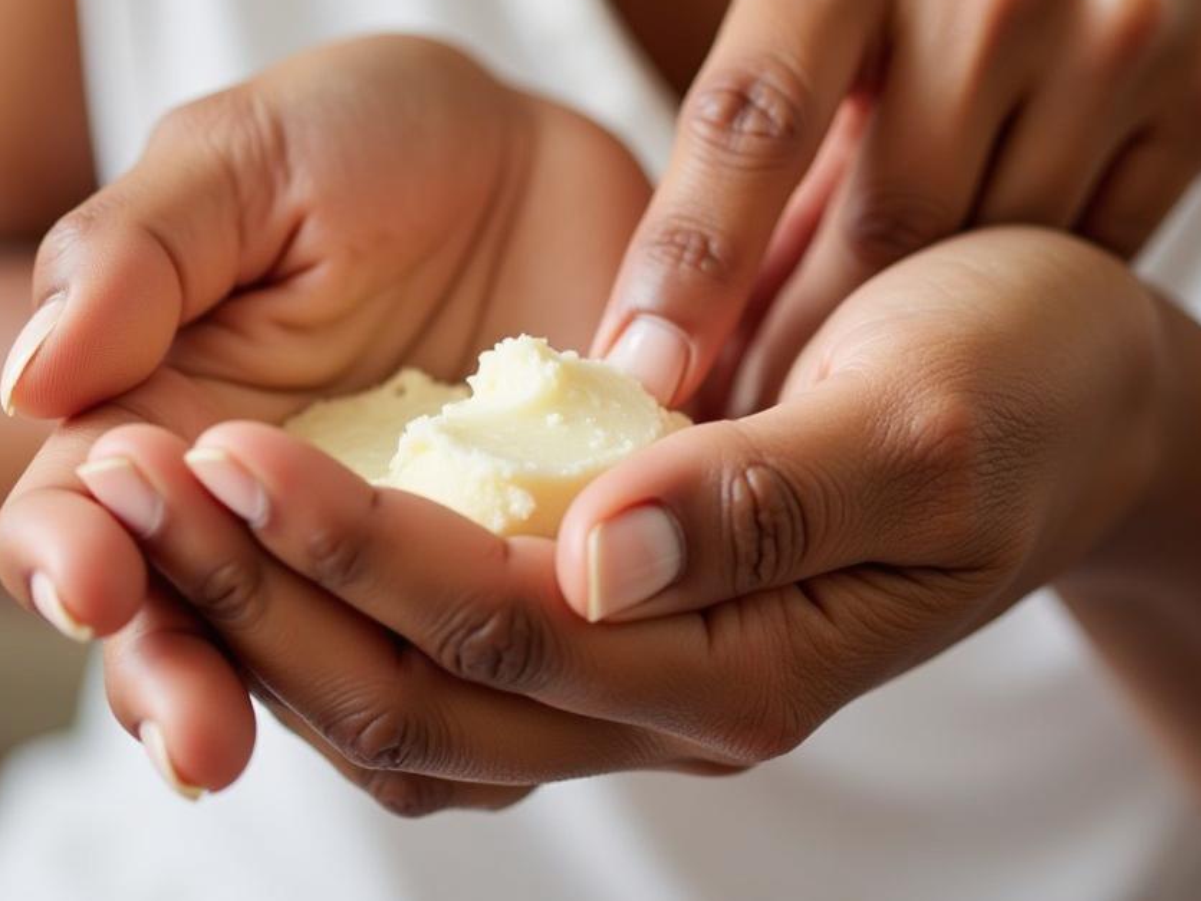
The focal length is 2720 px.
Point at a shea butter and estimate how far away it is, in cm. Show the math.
Pixel: (494, 431)
Edges: (290, 431), (685, 423)
Apparent size = √((685 − 290)² + (431 − 423)²) = 395 px
Physical size ≈ 6.0 cm
Distance from the camera = focal length × physical size ÷ apparent size = 2720 × 6.0 ÷ 395 = 41.3 cm
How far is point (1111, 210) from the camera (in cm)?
48.5
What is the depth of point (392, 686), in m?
0.358
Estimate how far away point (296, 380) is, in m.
0.448
